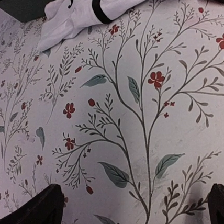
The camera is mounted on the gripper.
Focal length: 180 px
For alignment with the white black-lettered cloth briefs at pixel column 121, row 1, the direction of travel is left.
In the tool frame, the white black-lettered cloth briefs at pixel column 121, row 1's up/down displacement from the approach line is 11.7 cm up.
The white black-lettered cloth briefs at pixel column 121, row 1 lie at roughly 17.6 cm from the camera.
